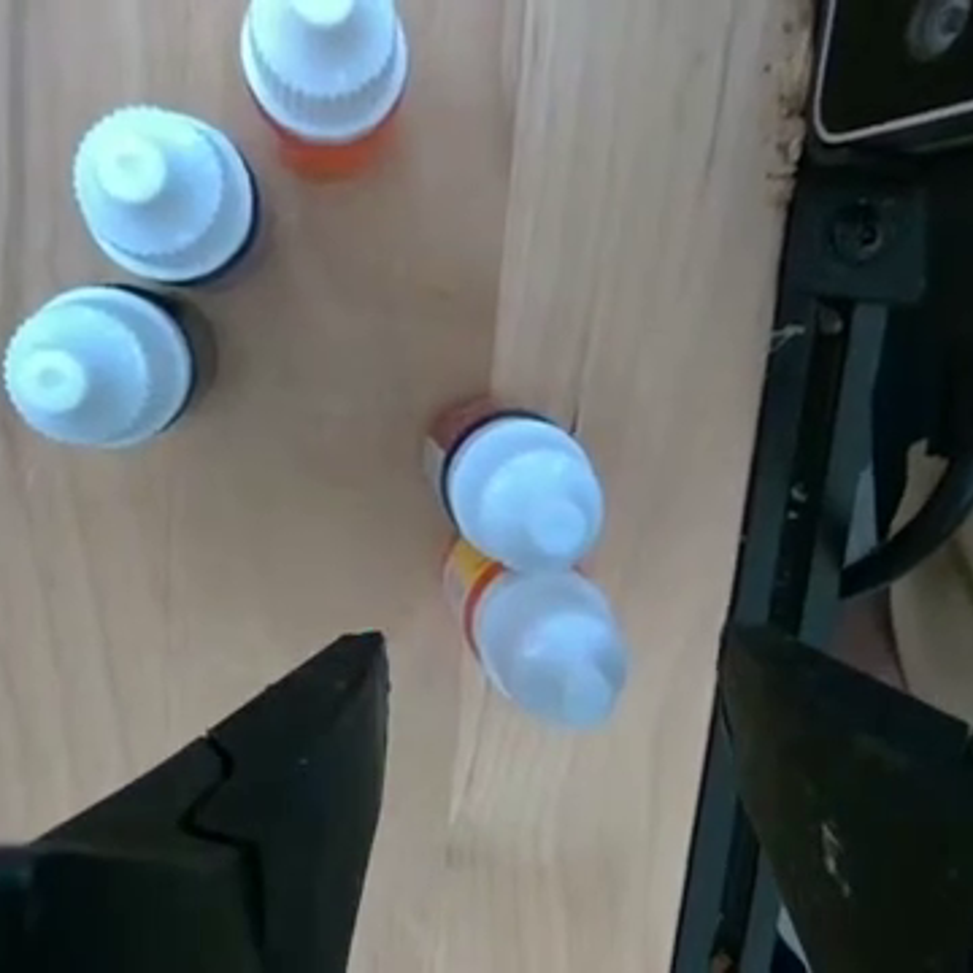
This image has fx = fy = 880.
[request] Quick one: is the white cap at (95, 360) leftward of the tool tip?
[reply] yes
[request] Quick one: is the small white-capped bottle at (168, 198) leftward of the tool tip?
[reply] yes
